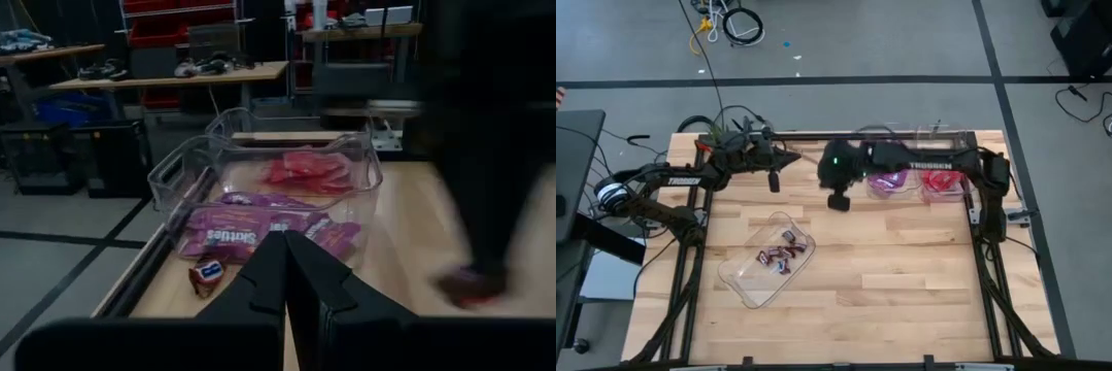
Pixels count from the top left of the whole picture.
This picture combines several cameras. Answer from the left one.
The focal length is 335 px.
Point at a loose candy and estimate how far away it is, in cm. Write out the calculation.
Position in the image: (207, 275)
Endpoints: (197, 263), (218, 284)
Span in pixels = √((218 - 197)² + (284 - 263)²) = 30 px
True span ≈ 3.2 cm
Depth = focal length × true span / span in pixels = 335 × 3.2 / 30 = 35.7 cm
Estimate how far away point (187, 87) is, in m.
2.684
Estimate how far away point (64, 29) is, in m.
3.943
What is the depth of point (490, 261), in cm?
15.4
